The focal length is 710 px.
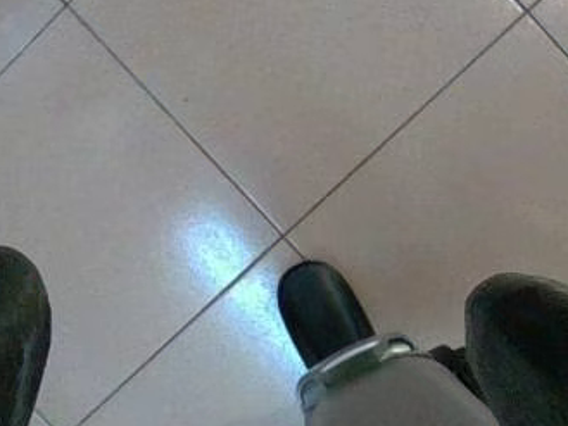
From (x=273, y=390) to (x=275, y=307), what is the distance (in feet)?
0.260

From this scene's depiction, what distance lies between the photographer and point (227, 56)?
0.627 metres

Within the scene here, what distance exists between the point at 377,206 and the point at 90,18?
0.306m

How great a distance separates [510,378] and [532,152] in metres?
0.574

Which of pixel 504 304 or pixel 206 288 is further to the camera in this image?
pixel 206 288

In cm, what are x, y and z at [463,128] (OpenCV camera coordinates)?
(15.5, -7.2, 63.0)

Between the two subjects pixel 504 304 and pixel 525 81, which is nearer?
pixel 504 304

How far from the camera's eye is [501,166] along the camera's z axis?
2.071 feet

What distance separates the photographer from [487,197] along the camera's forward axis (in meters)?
0.633

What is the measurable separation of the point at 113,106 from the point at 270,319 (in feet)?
0.795

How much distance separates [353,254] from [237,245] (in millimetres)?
105

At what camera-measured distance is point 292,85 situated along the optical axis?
0.629 meters

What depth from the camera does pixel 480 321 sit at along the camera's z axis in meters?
0.102

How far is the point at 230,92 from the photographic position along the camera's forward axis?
0.630m

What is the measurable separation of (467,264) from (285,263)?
162 millimetres

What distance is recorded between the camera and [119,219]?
2.095 ft

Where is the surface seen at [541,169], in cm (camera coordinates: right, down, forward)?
(22.2, -3.6, 63.1)

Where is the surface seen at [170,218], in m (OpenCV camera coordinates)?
(-0.105, 0.005, 0.638)

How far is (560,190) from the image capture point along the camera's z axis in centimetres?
63.2

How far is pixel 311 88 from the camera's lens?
62.9 centimetres

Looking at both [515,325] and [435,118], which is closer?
[515,325]
